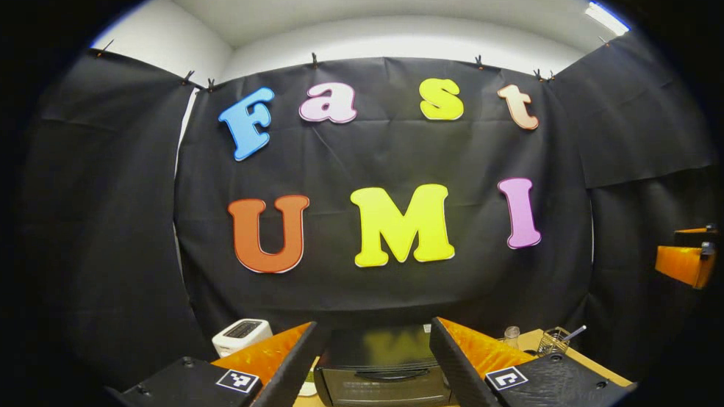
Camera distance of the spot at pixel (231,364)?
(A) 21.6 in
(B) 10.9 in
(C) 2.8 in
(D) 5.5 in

C

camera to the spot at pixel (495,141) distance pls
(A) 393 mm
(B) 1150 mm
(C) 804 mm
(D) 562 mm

C

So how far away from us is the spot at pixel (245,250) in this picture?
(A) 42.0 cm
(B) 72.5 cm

B

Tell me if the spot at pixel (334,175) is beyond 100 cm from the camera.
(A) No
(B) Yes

A

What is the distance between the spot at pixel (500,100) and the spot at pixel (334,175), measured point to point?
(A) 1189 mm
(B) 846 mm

B

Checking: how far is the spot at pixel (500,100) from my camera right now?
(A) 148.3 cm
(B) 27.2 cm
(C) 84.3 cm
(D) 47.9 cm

C

